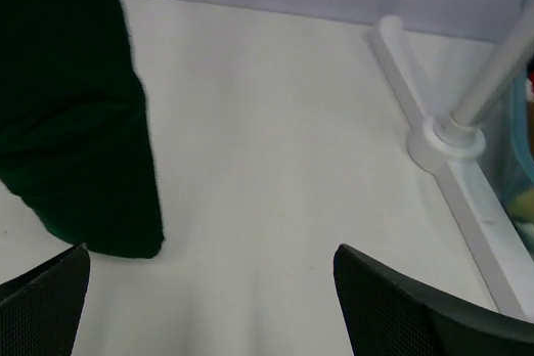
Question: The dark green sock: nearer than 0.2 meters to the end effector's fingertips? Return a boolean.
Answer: true

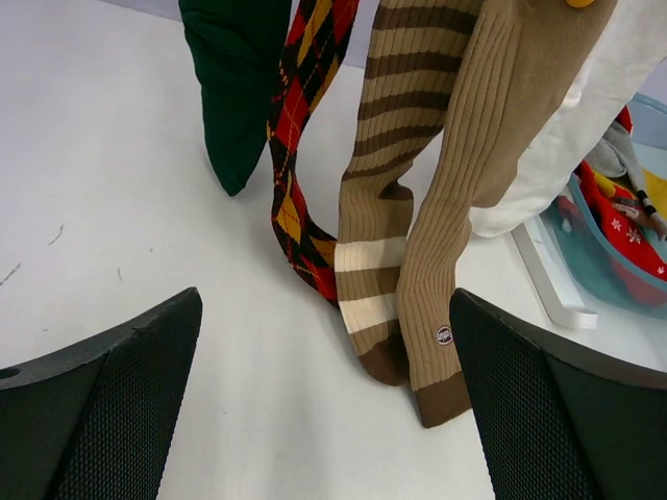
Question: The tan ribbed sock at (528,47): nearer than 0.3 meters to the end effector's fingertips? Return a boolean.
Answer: true

